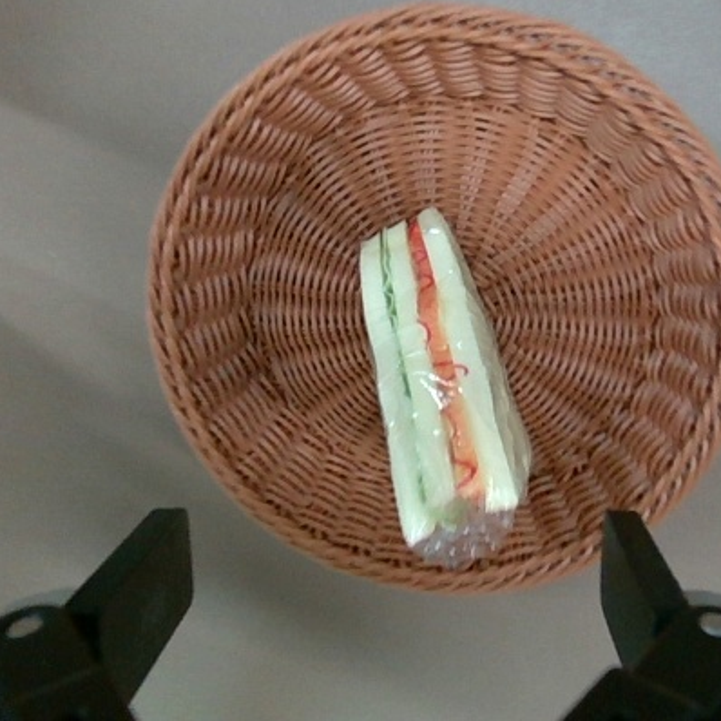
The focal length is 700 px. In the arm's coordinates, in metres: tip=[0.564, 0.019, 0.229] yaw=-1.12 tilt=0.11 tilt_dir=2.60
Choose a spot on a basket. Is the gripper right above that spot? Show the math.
Basket: pixel (250, 198)
Where the gripper would land: (455, 337)
Error right in the picture ≈ -0.111 m
Error up in the picture ≈ 0.056 m
Picture right, in the arm's axes = (cos(yaw), sin(yaw)) = (cos(-1.12), sin(-1.12)) = (0.436, -0.900)
Picture up, in the arm's axes = (-sin(yaw), cos(yaw)) = (0.900, 0.436)
Move = error right × picture right + error up × picture up = -0.111 × (0.436, -0.900) + 0.056 × (0.900, 0.436) = (0.002, 0.124) m
New position = tip + move = (0.564, 0.019) + (0.002, 0.124) = (0.566, 0.143) m
Length of the move = √(0.002² + 0.124²) = 0.124 m
Lined up (within 0.02 m)? 0.124 ≥ 0.02, so no
